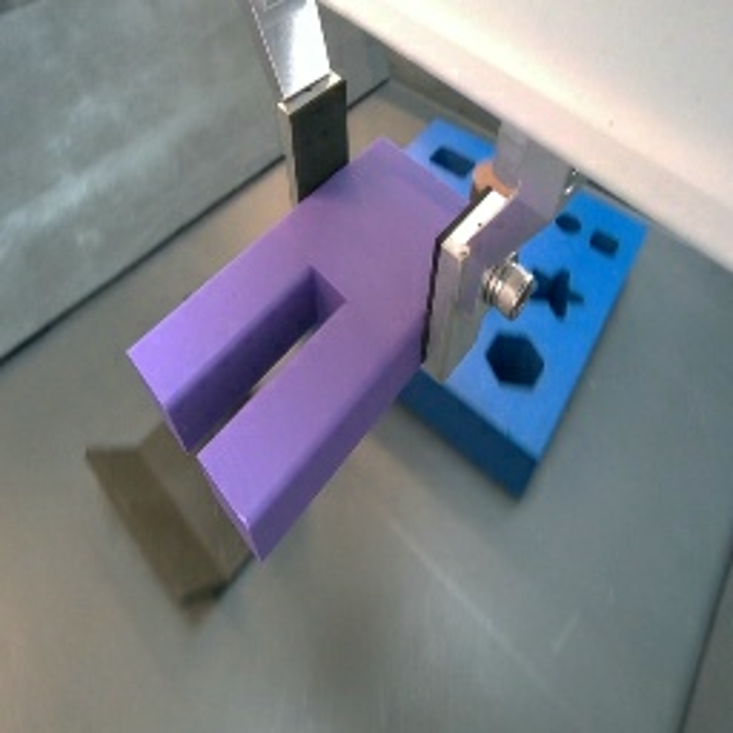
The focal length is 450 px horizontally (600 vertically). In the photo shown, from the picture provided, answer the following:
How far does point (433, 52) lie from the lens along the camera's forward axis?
0.271 feet

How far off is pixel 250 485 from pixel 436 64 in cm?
7.7

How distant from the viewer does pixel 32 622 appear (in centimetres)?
29.7

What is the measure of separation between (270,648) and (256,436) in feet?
0.72

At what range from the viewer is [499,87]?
0.07 m

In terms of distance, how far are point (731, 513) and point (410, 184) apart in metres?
0.34

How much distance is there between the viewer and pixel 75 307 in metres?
0.43

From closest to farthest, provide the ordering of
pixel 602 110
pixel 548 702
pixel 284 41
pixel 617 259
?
pixel 602 110 < pixel 284 41 < pixel 548 702 < pixel 617 259

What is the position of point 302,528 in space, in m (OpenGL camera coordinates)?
(-0.041, -0.088, -0.325)

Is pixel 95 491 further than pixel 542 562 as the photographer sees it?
Yes

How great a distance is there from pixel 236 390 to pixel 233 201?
0.42 m

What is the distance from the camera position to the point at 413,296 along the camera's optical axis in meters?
0.13

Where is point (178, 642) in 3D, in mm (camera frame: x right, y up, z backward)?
(-117, -135, -289)

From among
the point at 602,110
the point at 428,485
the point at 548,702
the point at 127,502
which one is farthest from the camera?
the point at 428,485

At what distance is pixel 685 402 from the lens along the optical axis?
0.37 metres

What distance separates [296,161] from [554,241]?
319mm

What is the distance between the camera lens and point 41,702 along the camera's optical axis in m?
0.28

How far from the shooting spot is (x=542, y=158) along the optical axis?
9.0 centimetres

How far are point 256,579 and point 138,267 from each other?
0.950 ft

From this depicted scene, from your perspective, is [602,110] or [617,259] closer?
[602,110]

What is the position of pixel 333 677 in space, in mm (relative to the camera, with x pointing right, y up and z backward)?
(-15, -146, -278)

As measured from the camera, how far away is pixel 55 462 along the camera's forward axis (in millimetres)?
355

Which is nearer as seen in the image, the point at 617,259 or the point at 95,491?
the point at 95,491
